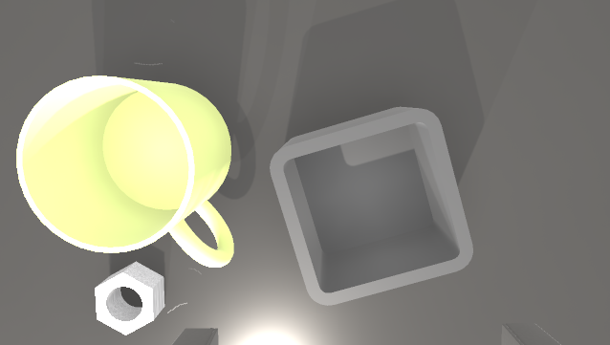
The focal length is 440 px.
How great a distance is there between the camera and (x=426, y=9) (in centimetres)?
27.8

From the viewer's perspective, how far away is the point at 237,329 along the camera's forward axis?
32.2 centimetres

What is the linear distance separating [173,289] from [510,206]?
243 millimetres

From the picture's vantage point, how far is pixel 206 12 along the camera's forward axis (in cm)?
28.7

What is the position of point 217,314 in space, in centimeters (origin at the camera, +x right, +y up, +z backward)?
(-6.2, -10.2, -32.1)

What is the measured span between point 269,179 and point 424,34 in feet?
0.464

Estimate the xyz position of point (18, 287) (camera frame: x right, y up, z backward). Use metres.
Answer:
(-0.205, -0.082, -0.326)

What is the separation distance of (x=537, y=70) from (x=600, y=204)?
0.102m

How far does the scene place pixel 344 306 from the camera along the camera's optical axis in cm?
31.4

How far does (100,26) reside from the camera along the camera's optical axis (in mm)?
292

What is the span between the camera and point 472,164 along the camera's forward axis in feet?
0.959

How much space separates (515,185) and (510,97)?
2.39 inches

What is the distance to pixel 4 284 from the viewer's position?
0.326 meters

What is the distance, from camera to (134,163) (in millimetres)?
302
